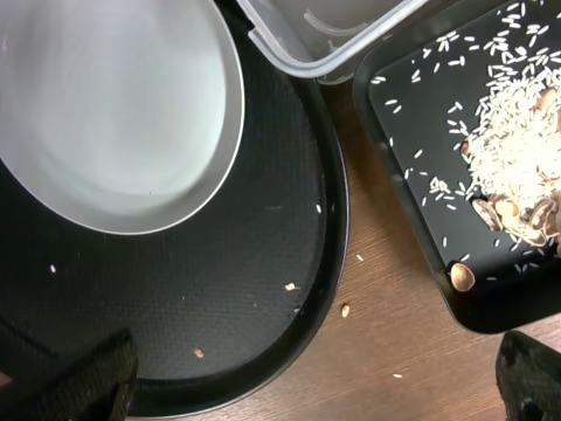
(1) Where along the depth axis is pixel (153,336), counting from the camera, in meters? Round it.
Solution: about 0.33 meters
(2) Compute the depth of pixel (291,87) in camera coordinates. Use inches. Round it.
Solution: about 10 inches
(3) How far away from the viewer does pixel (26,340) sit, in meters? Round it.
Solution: about 0.36 meters
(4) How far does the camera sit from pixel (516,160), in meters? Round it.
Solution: about 0.23 meters
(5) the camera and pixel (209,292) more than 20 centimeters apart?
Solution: yes
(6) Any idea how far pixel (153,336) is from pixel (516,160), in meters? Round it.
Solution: about 0.31 meters
